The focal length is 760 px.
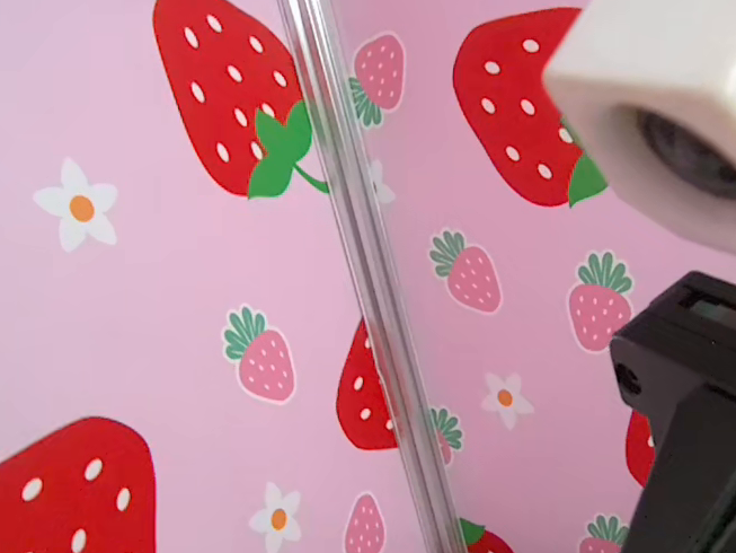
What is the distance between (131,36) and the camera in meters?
0.694

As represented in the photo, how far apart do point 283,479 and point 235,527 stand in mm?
66

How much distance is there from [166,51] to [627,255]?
0.438m

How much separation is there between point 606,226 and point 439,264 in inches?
7.88

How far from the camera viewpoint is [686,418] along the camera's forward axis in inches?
5.06

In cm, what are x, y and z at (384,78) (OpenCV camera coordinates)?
(2.5, -18.5, 80.6)

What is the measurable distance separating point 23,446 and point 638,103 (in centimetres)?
57.2

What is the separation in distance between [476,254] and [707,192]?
70.0 cm

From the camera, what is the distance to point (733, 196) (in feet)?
0.284

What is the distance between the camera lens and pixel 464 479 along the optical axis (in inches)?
34.37

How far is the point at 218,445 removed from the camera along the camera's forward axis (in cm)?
69.6

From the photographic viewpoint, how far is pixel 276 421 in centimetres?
74.8

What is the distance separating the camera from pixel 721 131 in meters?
0.076

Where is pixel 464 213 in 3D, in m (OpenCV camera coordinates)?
(0.105, -0.057, 0.784)

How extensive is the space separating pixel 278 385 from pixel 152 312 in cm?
14.2

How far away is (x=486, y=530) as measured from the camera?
0.872 meters

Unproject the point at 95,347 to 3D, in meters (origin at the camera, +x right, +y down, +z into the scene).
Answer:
(-0.198, 0.054, 0.630)

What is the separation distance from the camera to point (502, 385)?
80.7 centimetres
